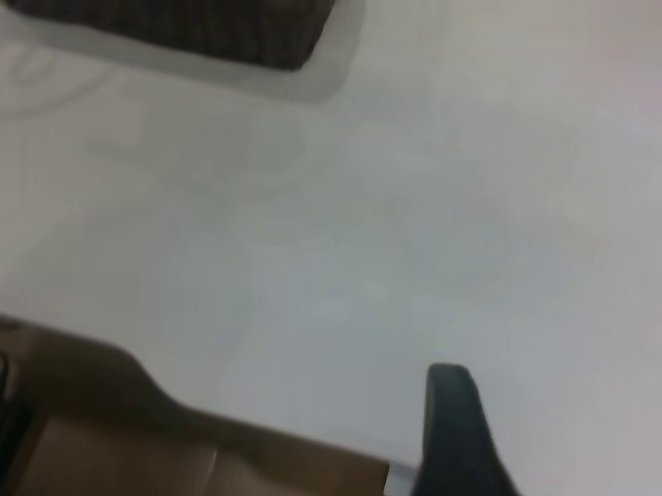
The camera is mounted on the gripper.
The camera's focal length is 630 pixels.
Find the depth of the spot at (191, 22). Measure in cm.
About 42.5 centimetres.
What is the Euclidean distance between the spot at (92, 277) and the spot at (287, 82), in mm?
My estimate is 202 millimetres.
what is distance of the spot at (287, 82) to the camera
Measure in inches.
It's 18.9 inches away.
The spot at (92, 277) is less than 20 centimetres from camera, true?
no
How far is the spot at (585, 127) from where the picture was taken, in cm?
About 48.0 centimetres.
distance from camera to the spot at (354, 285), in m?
About 0.430 metres from the camera.
